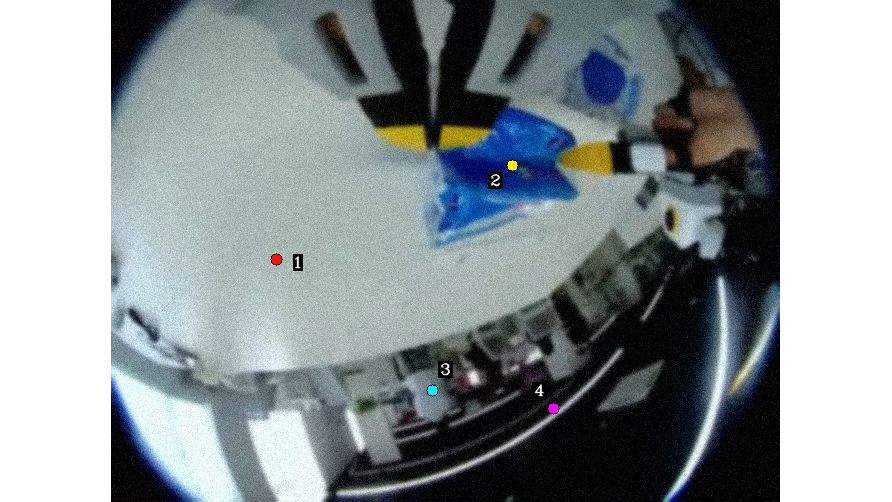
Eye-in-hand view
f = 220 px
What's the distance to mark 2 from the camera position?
about 0.14 m
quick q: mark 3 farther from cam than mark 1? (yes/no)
yes
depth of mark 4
about 3.35 m
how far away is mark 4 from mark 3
about 3.53 m
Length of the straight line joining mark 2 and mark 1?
about 0.28 m
